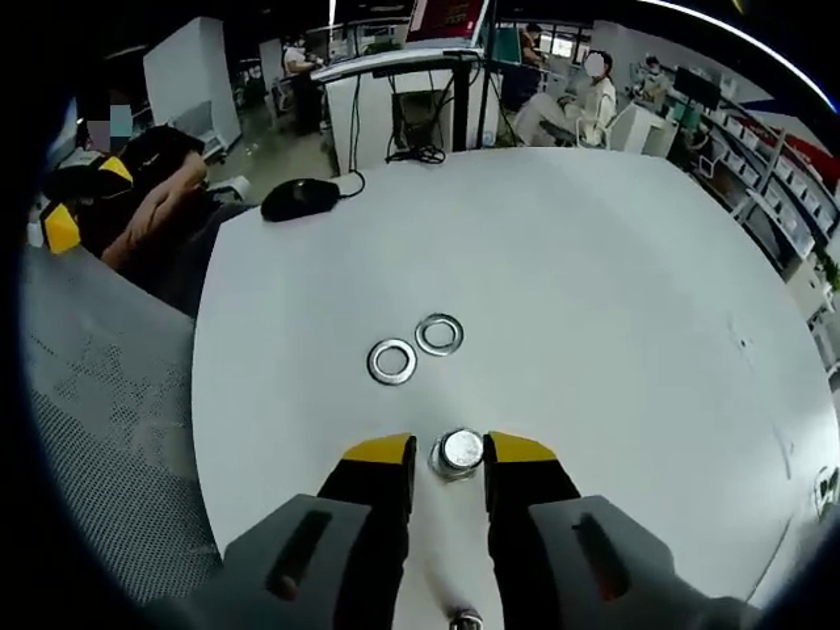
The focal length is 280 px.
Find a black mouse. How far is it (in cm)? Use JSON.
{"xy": [298, 197], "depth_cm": 28.3}
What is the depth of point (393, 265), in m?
0.245
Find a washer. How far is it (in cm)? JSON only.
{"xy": [391, 344], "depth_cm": 19.8}
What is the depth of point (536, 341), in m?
0.200
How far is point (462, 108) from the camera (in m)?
0.511
